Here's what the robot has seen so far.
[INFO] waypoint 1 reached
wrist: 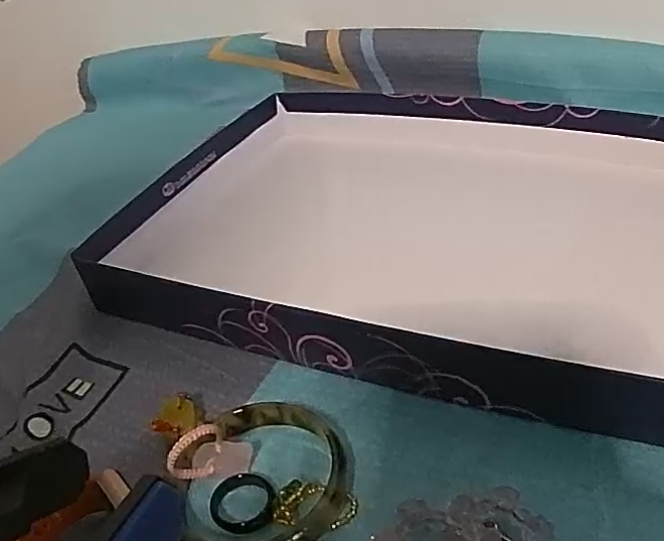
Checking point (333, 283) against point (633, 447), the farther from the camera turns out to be point (333, 283).
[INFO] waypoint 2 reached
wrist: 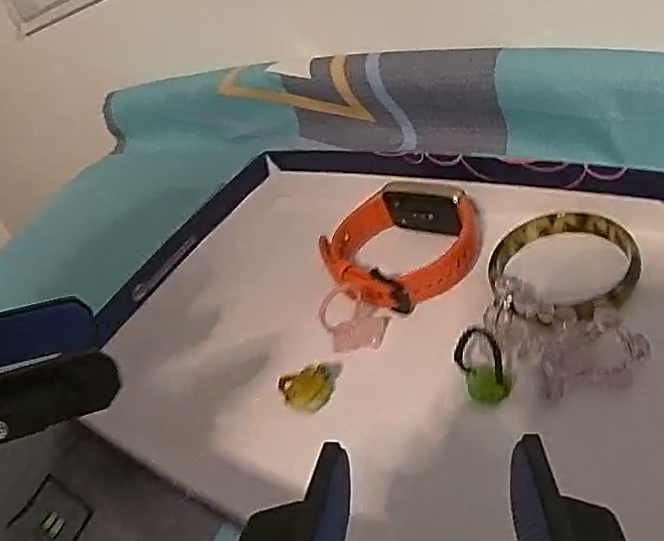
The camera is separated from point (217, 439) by 23.9 centimetres.
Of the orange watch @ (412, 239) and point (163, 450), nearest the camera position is point (163, 450).
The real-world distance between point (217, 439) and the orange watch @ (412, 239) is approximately 12.7 centimetres.
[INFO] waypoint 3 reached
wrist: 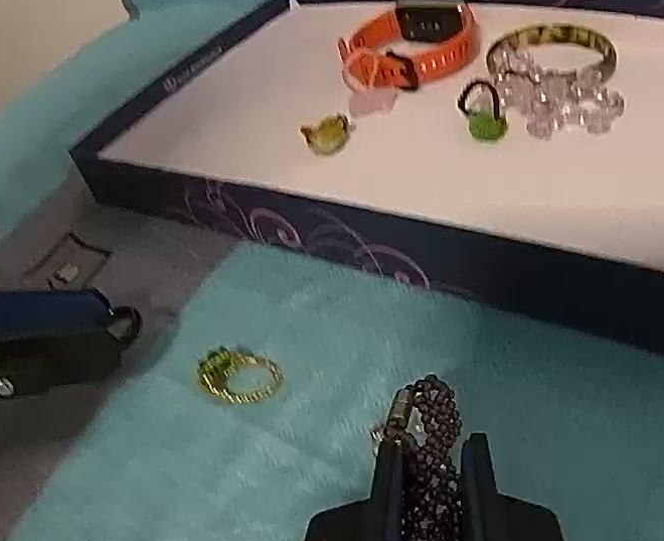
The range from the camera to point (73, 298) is 20.0 centimetres.
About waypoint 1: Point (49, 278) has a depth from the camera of 32.9 centimetres.
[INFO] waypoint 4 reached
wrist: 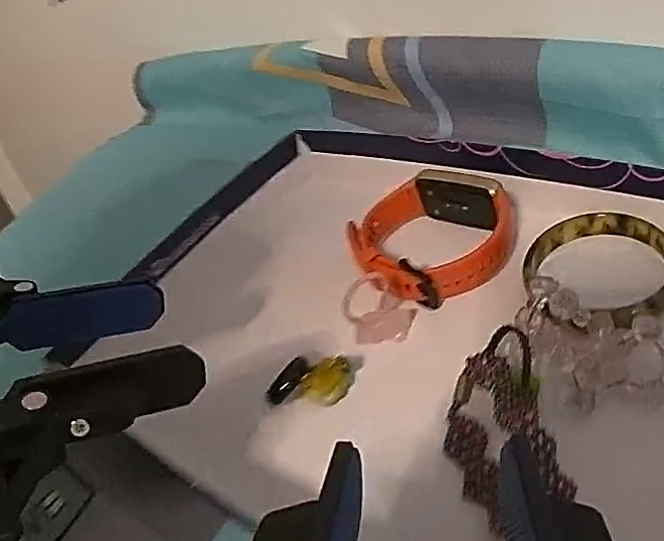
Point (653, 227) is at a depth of 21.8 centimetres.
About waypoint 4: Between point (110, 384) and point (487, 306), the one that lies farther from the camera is point (487, 306).
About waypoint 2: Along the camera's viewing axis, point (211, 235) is 33.3 centimetres out.
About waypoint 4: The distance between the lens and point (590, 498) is 15.8 centimetres.
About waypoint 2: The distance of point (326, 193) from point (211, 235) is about 6.7 centimetres.
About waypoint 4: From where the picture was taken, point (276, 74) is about 45.1 centimetres away.
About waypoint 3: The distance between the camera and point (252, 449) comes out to 17.1 centimetres.
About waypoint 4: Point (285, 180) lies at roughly 34.2 centimetres from the camera.
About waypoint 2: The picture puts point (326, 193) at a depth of 33.9 centimetres.
